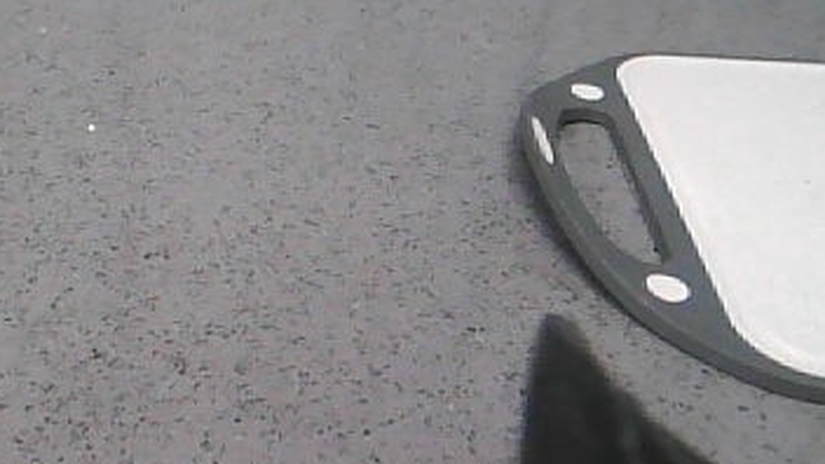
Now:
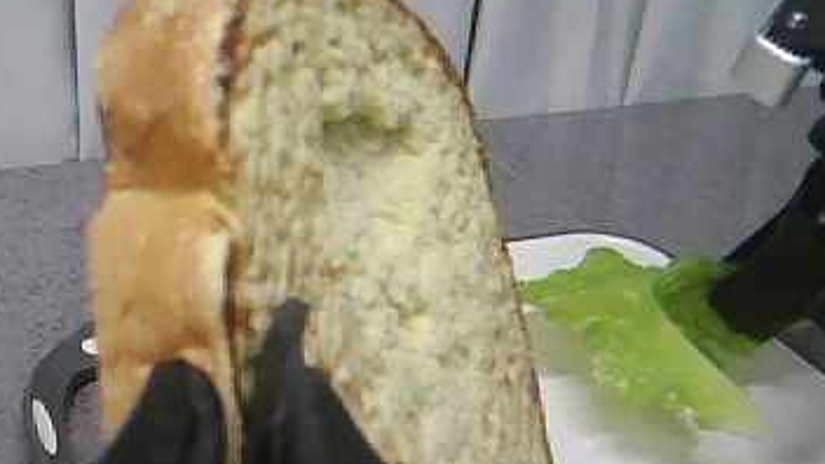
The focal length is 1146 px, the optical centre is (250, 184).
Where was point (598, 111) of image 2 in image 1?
out of view
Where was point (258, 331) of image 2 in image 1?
out of view
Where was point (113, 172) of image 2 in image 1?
moved
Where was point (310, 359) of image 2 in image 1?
out of view
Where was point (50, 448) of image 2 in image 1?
[549, 160]
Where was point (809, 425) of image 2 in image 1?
out of view
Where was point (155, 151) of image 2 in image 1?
moved
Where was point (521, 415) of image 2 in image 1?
out of view
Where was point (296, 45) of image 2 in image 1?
out of view
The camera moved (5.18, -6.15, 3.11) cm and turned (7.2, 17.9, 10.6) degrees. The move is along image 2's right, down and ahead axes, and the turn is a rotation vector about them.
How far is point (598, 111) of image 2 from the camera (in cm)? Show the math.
Match in image 1: out of view, so can't triangulate
Depth by eye ≈ 86.7 cm
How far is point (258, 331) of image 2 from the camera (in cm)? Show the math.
Match in image 1: out of view, so can't triangulate
Depth by eye ≈ 12.9 cm
